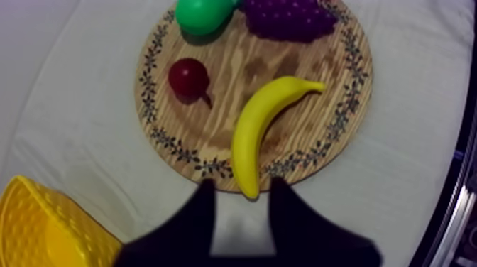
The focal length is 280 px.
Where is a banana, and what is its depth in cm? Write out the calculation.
Location: (259, 124)
Endpoints: (234, 177), (298, 77)
Apparent size = √((298 - 234)² + (177 - 77)²) = 119 px
Physical size ≈ 14.0 cm
Distance = focal length · physical size / apparent size = 280 · 14.0 / 119 = 32.9 cm
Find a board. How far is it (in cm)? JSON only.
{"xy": [305, 138], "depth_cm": 32.1}
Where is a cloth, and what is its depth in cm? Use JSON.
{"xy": [85, 121], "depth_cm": 41.8}
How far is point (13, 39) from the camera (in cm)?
38.5
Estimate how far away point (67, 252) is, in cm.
36.0
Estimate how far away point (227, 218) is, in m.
0.331
